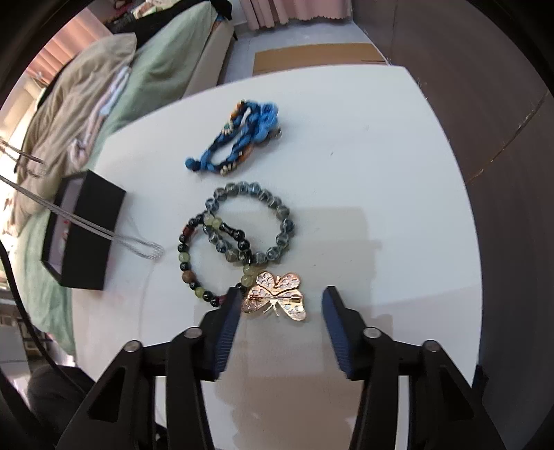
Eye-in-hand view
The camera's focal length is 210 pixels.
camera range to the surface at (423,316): 11 centimetres.
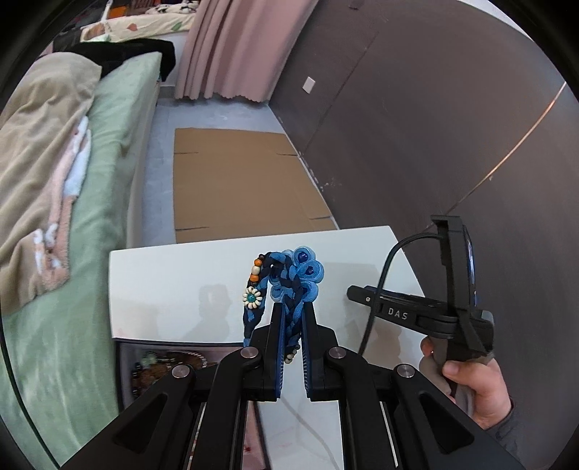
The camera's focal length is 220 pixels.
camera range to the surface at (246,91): 124 centimetres.
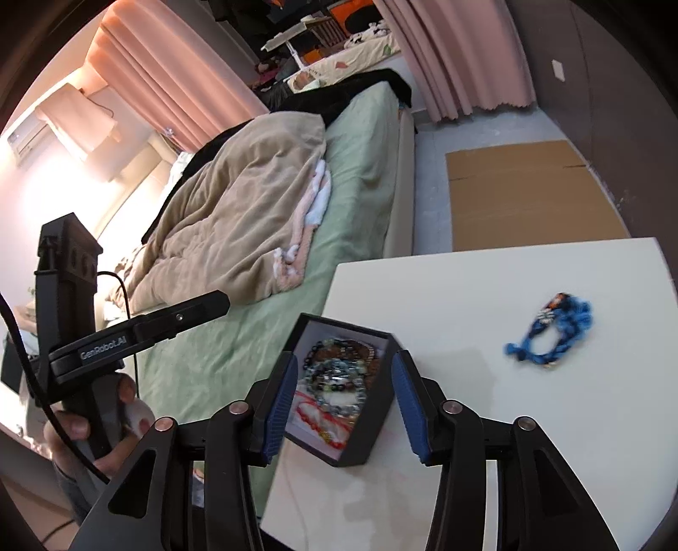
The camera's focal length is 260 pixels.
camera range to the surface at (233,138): 59 centimetres.
